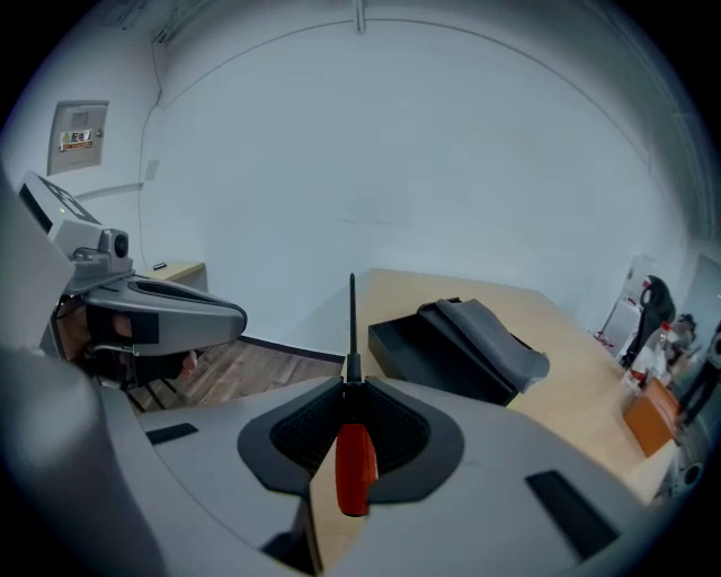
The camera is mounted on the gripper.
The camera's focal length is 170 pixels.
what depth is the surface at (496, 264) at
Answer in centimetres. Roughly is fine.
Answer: It's roughly 72 cm from the lens.
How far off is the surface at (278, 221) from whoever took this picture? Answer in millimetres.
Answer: It's roughly 797 mm from the lens.
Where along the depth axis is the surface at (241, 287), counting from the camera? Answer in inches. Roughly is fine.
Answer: I'd say 40 in.
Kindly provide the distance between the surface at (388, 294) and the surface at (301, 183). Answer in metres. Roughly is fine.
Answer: Somewhere around 0.65 m.
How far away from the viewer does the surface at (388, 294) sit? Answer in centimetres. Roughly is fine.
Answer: Around 57 cm.
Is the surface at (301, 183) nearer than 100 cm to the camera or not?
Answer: yes
